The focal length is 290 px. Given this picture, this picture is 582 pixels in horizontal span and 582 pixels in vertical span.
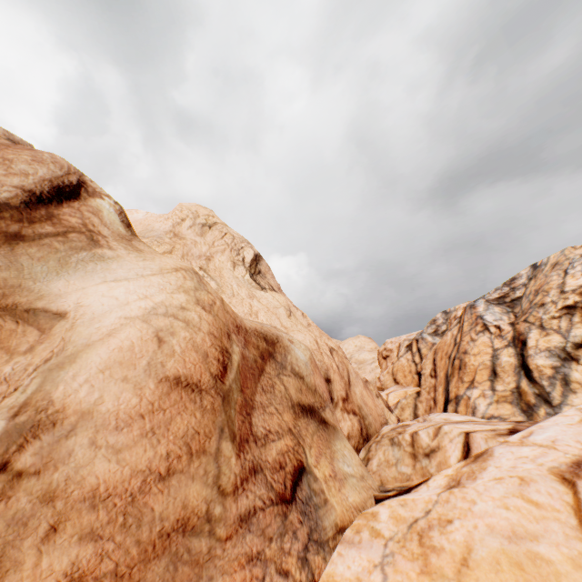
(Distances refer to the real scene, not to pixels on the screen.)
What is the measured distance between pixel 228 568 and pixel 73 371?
3.63 m

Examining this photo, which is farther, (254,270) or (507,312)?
(507,312)

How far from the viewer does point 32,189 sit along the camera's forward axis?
6184mm

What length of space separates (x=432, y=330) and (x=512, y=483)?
34184mm

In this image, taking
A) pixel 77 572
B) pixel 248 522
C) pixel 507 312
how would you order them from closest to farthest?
pixel 77 572 < pixel 248 522 < pixel 507 312

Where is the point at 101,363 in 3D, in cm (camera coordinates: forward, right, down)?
(439, -286, 109)

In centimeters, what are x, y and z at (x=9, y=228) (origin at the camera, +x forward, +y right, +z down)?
(551, -533, -118)

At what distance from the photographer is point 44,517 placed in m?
3.43

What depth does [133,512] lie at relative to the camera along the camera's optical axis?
150 inches

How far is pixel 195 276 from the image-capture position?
21.6 feet

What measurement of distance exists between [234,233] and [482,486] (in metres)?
14.7

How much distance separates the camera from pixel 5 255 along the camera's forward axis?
208 inches

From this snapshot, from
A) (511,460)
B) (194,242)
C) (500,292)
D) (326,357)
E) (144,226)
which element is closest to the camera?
(511,460)

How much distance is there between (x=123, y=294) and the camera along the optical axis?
5.38 m

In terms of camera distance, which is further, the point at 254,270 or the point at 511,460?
the point at 254,270

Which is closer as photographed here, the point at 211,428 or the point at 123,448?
the point at 123,448

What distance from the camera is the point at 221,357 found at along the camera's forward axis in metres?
5.53

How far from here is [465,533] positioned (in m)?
4.39

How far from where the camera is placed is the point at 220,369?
17.5ft

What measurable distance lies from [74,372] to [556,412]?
18.4 m

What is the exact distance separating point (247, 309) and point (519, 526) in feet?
31.5

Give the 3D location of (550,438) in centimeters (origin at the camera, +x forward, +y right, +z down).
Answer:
(527, 470, 268)

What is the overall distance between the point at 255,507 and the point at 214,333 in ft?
9.83
